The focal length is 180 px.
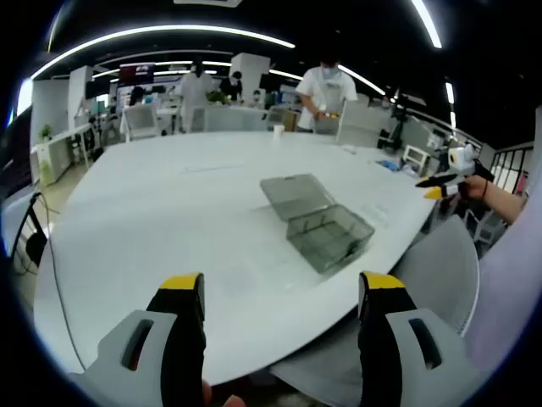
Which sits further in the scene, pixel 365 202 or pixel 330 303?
pixel 365 202

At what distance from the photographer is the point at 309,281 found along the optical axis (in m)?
0.278

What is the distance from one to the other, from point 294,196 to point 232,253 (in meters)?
0.192

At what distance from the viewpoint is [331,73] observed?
1.373 meters

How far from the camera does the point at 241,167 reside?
2.122ft

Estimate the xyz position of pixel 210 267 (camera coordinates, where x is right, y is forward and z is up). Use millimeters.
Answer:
(-113, 269, -117)

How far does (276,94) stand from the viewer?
3714 mm

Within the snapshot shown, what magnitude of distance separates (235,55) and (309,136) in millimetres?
5380

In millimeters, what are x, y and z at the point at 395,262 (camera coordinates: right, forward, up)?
(270, 331, -150)

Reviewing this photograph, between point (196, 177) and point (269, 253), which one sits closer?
point (269, 253)

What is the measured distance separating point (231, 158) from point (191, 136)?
47.1 cm

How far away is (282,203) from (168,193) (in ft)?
1.022

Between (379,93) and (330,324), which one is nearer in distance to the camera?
(330,324)

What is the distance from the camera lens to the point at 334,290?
0.866 feet

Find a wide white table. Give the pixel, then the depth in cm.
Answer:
[170,212], 36.4 cm

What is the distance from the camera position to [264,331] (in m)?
0.192

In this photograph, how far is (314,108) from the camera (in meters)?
1.555

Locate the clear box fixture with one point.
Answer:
(318, 220)

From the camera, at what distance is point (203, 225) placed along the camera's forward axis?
13.85 inches
